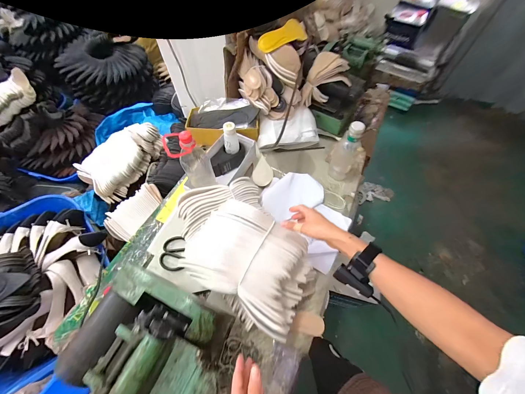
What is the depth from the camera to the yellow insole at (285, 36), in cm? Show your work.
Edges: (257, 44), (304, 28)
Physical span across the view ≈ 17.5 cm
Span in pixels = √((304 − 257)² + (44 − 28)²) = 50 px
Focal length ≈ 220 px
Distance from the camera = focal length × physical span ÷ span in pixels = 220 × 17.5 ÷ 50 = 77.0 cm
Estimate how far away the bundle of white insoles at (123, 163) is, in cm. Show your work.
Edges: (86, 183), (155, 127)
Physical span across the view ≈ 42.3 cm
Span in pixels = √((155 − 86)² + (183 − 127)²) = 89 px
Distance from the camera = focal length × physical span ÷ span in pixels = 220 × 42.3 ÷ 89 = 104.6 cm
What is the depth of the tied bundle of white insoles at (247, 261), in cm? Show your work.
Edges: (186, 239), (293, 319)
Physical span across the view ≈ 31.0 cm
Span in pixels = √((293 − 186)² + (319 − 239)²) = 134 px
Distance from the camera = focal length × physical span ÷ span in pixels = 220 × 31.0 ÷ 134 = 50.9 cm
